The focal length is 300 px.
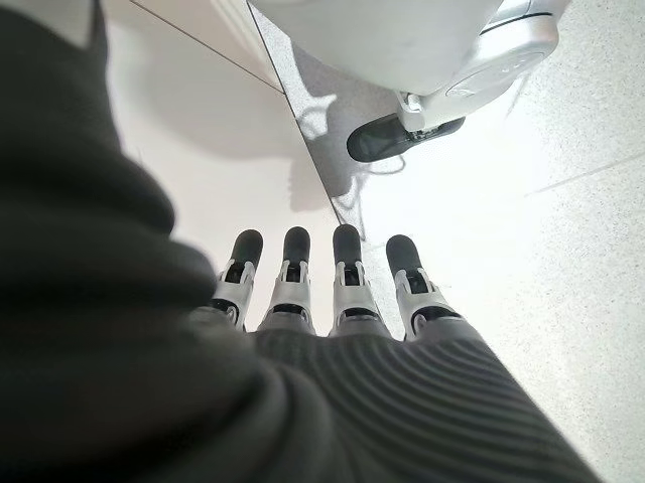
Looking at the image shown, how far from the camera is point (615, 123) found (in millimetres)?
409

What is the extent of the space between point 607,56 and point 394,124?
293 millimetres

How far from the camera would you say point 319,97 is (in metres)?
0.525

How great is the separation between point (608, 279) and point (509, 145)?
0.255 meters

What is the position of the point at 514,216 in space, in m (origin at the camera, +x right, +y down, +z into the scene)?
(0.344, -0.041, 0.472)

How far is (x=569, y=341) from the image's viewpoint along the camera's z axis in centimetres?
48.0

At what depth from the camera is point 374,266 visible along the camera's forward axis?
0.549 m

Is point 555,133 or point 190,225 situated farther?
point 555,133

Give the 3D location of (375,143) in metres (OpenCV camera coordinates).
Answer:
(0.129, -0.164, 0.491)

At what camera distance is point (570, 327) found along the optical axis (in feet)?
1.563

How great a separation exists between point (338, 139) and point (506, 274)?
360mm

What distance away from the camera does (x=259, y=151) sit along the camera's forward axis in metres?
0.323

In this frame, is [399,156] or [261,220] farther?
[399,156]

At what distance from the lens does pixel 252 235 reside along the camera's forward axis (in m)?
0.124

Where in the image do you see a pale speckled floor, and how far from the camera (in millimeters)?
(563,230), 455 millimeters

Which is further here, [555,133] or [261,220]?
[555,133]

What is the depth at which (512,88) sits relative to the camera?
0.439 metres

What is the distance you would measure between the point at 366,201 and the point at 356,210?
0.078 feet
